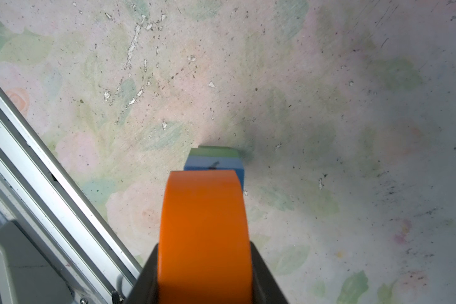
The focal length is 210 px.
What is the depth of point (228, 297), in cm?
6.8
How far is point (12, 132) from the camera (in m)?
0.235
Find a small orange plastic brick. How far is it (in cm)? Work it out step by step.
Pixel: (204, 261)
Edges: (159, 241), (249, 241)
Apparent size = 249 − 159 = 90 px
Physical size ≈ 3.1 cm
Distance = focal length × physical size / apparent size = 210 × 3.1 / 90 = 7.2 cm
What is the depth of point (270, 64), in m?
0.212
